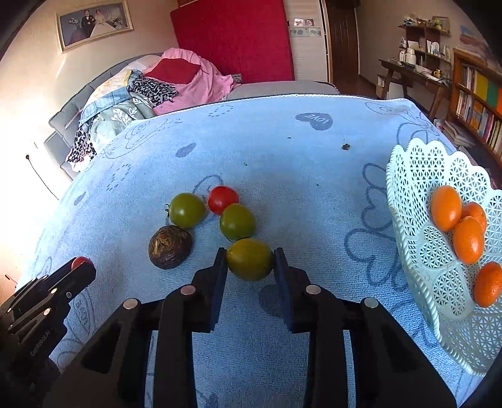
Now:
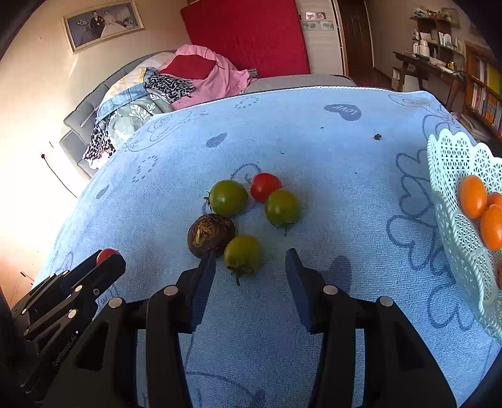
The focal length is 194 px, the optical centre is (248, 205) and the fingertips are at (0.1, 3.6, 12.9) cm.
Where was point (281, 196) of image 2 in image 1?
[235, 212]
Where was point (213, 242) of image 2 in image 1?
[169, 253]
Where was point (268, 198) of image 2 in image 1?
[222, 212]
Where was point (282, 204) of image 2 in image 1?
[236, 219]
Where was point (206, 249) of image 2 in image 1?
[164, 260]
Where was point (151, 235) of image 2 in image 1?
[120, 244]
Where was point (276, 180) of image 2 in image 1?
[234, 194]
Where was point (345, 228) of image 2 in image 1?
[300, 242]
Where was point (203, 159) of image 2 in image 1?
[171, 170]
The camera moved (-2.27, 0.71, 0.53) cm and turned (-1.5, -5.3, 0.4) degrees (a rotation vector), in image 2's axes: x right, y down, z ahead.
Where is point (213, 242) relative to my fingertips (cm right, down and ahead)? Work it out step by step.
Same point in image 1: (169, 253)
Lens distortion: too large to triangulate
Depth by eye: about 14.4 cm
Right of the camera = (x - centre x) * depth / focal length = (213 - 248) * 14.4 / 194 = -2.6 cm
Down from the camera = (y - centre y) * depth / focal length = (242 - 205) * 14.4 / 194 = 2.7 cm
From the fingertips = (right, down, depth) - fingertips = (-2.6, 2.7, 14.4) - (0.1, 3.6, 12.9) = (-2.7, -0.9, 1.5) cm
Would the fingertips close on that exact spot? no
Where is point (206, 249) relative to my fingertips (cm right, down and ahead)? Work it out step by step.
Same point in image 1: (164, 260)
Lens distortion: too large to triangulate
Depth by eye: about 14.2 cm
Right of the camera = (x - centre x) * depth / focal length = (206 - 248) * 14.2 / 194 = -3.1 cm
Down from the camera = (y - centre y) * depth / focal length = (249 - 205) * 14.2 / 194 = 3.2 cm
From the fingertips = (right, down, depth) - fingertips = (-3.1, 3.2, 14.2) - (0.1, 3.6, 12.9) = (-3.2, -0.4, 1.3) cm
Would the fingertips close on that exact spot? maybe
